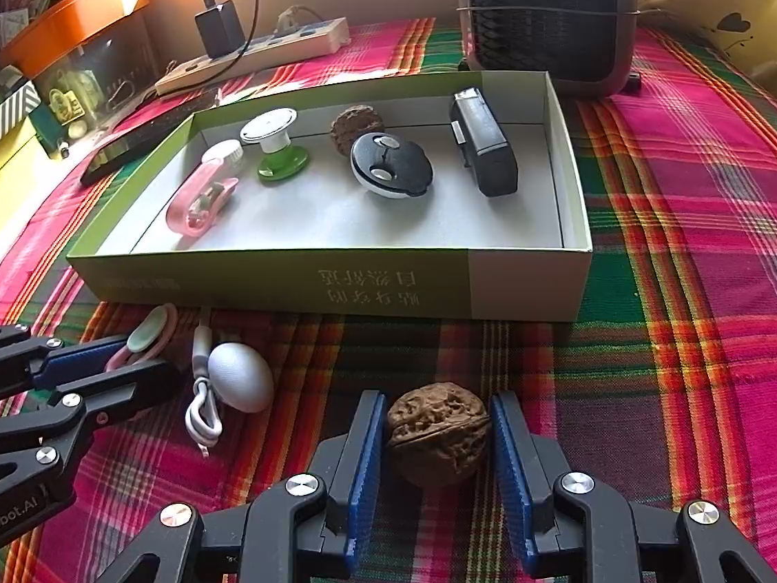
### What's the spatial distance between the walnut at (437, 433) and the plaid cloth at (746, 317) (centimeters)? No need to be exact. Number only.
13

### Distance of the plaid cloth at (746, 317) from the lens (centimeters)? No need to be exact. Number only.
14

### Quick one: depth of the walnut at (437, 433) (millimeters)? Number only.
103

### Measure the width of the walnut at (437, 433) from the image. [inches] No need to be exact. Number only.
1

